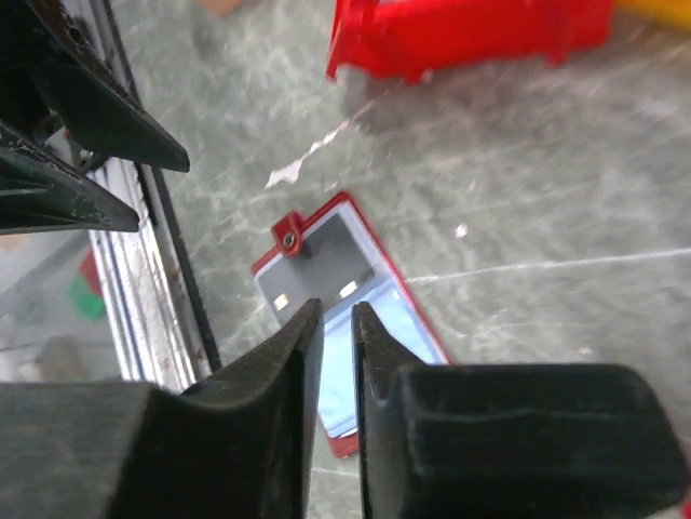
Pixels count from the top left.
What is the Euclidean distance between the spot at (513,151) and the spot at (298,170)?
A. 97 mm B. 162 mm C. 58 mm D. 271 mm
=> B. 162 mm
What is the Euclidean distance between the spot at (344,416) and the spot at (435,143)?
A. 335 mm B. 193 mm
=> B. 193 mm
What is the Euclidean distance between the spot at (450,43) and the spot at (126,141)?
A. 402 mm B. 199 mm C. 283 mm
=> B. 199 mm
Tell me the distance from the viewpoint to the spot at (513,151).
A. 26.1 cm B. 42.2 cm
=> A. 26.1 cm
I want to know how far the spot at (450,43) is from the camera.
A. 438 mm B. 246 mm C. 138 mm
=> B. 246 mm
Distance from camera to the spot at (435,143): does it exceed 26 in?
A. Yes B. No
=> B. No
